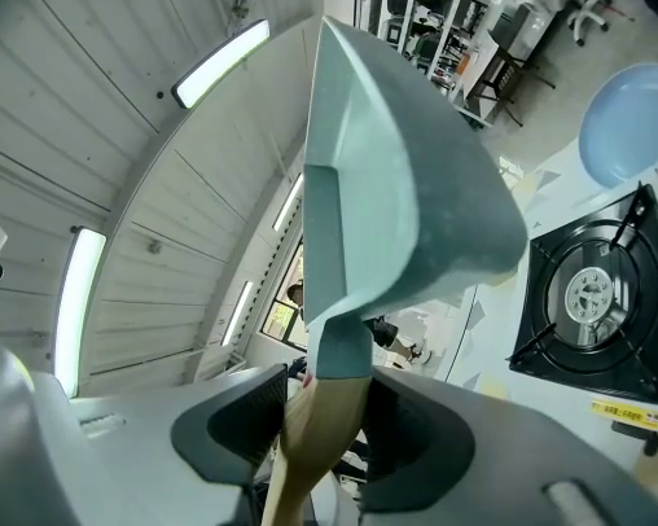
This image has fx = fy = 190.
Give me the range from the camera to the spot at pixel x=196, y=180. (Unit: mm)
1780 mm
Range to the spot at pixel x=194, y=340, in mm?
2656 mm
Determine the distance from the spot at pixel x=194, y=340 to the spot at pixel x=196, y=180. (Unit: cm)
239.9 cm
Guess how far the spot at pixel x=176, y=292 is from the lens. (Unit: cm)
203.5 cm
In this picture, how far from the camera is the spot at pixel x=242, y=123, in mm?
2041 mm
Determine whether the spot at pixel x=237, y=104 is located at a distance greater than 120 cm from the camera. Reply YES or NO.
YES
